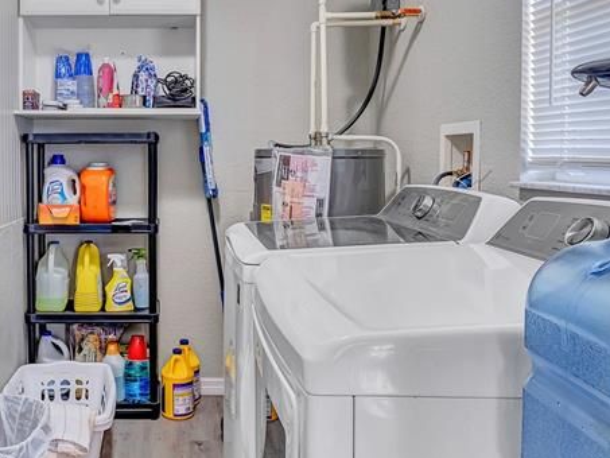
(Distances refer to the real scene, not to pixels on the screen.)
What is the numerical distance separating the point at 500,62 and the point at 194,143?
1487mm

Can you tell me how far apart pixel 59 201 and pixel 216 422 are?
3.87ft

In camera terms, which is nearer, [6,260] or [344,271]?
[344,271]

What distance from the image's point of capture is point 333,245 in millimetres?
1417

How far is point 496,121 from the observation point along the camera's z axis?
193 cm

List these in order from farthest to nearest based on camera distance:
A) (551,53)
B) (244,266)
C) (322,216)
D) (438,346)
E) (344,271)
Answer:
(322,216) → (551,53) → (244,266) → (344,271) → (438,346)

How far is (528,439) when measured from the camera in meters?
0.70

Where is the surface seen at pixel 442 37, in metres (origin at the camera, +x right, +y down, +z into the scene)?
(0.43, -0.64, 2.24)

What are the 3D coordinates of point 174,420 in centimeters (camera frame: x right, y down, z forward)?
(-58, 84, 276)

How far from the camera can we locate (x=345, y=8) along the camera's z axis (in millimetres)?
3031

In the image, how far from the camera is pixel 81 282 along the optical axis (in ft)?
8.94

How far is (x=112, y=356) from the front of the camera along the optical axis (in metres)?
2.69

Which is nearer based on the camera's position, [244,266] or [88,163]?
[244,266]

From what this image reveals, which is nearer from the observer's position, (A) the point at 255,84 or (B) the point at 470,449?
(B) the point at 470,449

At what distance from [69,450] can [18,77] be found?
153 centimetres

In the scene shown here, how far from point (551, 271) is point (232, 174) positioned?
2384 millimetres

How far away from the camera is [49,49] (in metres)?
2.77

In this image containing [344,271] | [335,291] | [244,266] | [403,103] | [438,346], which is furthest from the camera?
[403,103]

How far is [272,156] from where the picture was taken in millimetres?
2330

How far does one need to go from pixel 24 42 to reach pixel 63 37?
0.24 meters

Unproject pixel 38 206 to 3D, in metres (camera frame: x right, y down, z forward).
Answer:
(-1.18, -0.10, 2.65)

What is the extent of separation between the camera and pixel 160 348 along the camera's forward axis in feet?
9.94

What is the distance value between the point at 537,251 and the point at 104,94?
206 centimetres
